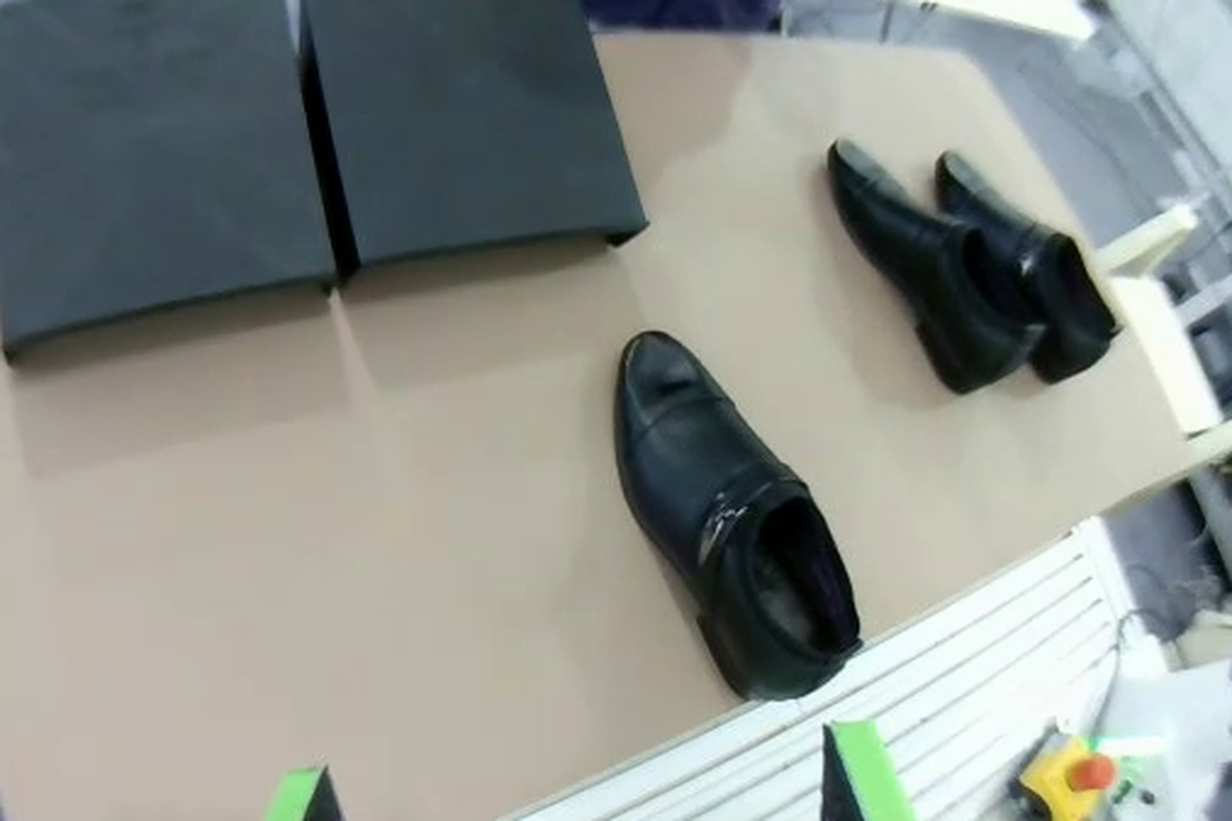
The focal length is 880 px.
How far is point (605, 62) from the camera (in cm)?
73.3
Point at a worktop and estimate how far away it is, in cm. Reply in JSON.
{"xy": [273, 578], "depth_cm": 51.1}
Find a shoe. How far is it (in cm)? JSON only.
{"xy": [724, 517], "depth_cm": 53.3}
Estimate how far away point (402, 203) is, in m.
0.537
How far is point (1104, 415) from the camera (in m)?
0.830
